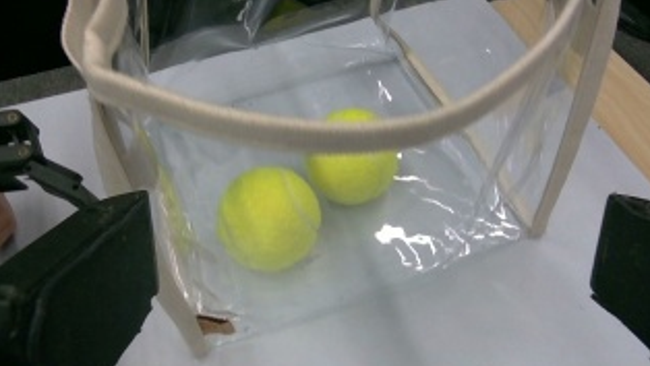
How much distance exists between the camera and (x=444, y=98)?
388mm

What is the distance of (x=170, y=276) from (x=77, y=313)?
0.14 m

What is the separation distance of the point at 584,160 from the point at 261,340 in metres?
0.28

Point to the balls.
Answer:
[305, 203]

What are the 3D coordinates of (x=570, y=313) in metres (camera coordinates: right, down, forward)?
(0.159, 0.084, 0.286)

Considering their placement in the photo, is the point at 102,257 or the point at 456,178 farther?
the point at 456,178

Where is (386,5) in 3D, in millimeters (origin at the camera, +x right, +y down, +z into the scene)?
(51, -147, 367)

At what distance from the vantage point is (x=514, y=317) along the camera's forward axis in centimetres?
28.6

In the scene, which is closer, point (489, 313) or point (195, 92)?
point (489, 313)

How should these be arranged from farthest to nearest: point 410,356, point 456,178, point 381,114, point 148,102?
point 381,114 → point 456,178 → point 410,356 → point 148,102

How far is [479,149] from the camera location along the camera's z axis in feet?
1.18

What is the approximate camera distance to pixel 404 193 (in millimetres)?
341

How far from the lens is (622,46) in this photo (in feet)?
4.37

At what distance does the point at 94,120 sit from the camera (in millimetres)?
125

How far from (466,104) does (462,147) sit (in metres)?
0.27

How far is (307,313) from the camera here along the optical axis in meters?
0.29

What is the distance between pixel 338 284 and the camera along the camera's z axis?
0.996ft

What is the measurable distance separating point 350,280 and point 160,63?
0.27 metres
